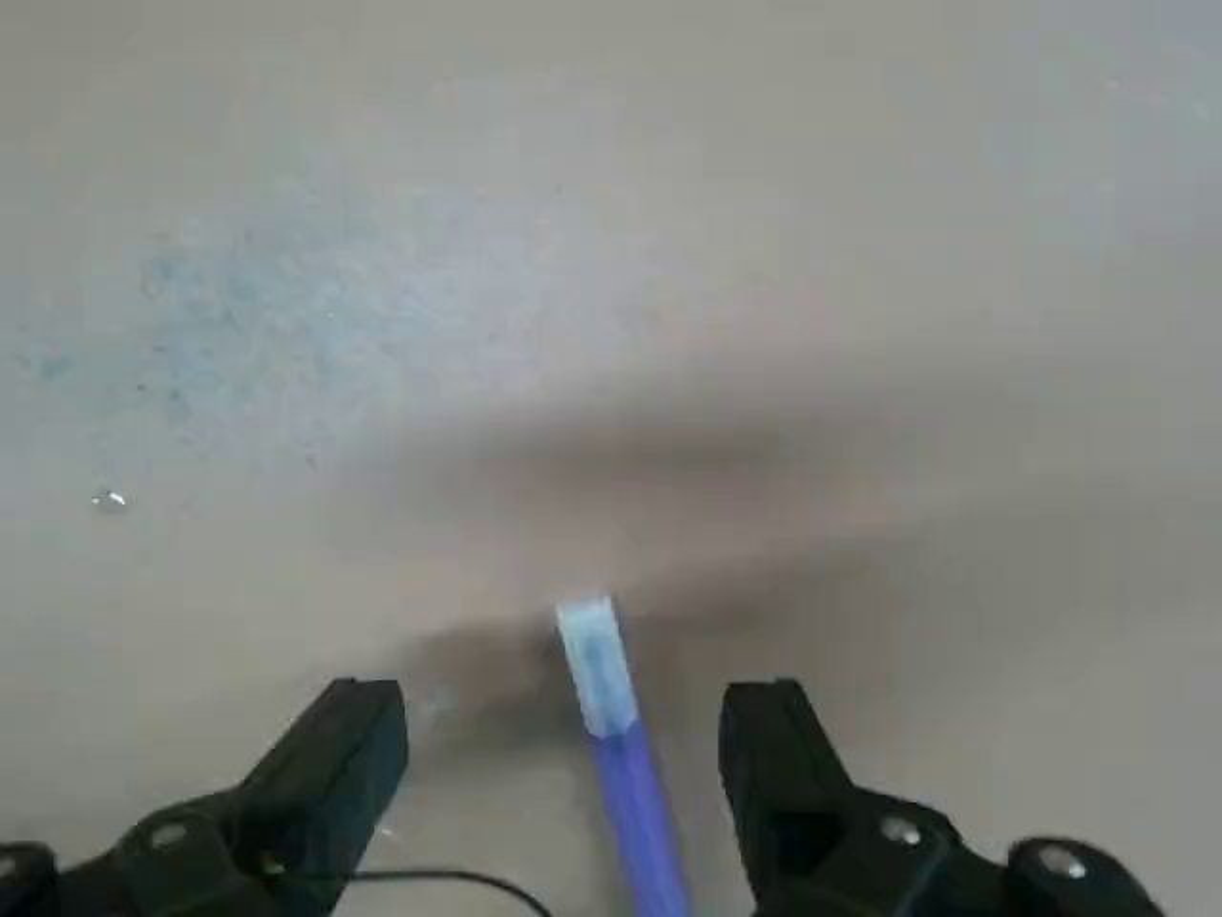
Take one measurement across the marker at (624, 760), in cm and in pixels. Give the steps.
Real span ≈ 1.6 cm
Endpoints: (596, 768), (651, 753)
Apparent span = sqrt((651 - 596)^2 + (768 - 753)^2) = 57 px
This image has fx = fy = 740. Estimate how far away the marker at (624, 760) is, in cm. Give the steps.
Distance = focal length * real span / apparent span = 740 * 1.6 / 57 = 20.8 cm
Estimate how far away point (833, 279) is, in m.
0.20
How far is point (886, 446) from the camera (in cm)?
20.2
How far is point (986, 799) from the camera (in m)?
0.22
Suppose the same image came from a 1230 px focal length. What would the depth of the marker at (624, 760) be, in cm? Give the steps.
Distance = focal length * real span / apparent span = 1230 * 1.6 / 57 = 34.5 cm
